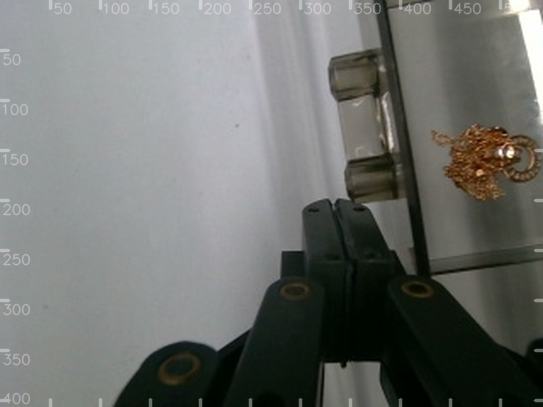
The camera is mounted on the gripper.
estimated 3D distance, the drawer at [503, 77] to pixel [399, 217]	0.063 m
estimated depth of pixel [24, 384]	0.134 m
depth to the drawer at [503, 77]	0.124 m
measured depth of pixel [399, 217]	0.123 m
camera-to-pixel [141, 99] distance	0.134 m
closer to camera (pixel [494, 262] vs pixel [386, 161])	pixel [386, 161]
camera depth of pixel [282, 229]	0.128 m
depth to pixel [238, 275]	0.129 m
